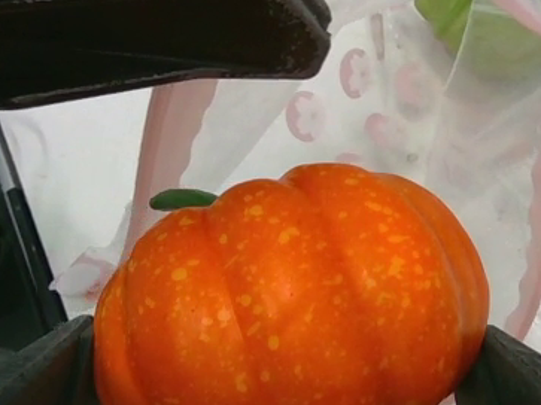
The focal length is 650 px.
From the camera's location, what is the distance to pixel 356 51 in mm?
418

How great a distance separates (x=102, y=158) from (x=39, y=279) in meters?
0.092

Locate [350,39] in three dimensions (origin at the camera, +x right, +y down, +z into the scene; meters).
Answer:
(0.052, -0.104, 0.422)

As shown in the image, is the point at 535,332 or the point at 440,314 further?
the point at 535,332

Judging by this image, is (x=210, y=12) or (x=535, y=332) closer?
(x=210, y=12)

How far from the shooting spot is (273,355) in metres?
0.101

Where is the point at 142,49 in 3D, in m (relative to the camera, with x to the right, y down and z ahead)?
(-0.026, -0.031, 0.136)

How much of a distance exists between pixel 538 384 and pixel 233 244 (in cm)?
5.4

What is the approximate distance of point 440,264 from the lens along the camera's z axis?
11.0 cm

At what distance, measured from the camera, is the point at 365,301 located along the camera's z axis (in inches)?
4.11

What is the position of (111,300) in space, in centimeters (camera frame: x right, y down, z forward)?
(-3.0, 1.8, 12.2)

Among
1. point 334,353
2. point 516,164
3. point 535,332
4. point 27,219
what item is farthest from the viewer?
point 27,219

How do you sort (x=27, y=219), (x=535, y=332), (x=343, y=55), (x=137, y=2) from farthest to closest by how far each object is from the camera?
(x=27, y=219) → (x=343, y=55) → (x=535, y=332) → (x=137, y=2)

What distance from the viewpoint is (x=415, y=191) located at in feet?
0.413

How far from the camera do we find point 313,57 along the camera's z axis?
0.479 ft

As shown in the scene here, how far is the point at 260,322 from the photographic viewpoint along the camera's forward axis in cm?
10.3

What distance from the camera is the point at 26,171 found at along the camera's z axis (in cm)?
46.9

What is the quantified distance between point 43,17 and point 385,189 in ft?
0.227

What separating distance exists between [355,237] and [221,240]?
0.023 m

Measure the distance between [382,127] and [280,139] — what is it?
0.064 metres

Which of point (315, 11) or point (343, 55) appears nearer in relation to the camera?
point (315, 11)

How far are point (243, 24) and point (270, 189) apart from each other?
0.039 m

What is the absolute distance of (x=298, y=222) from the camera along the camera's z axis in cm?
11.0
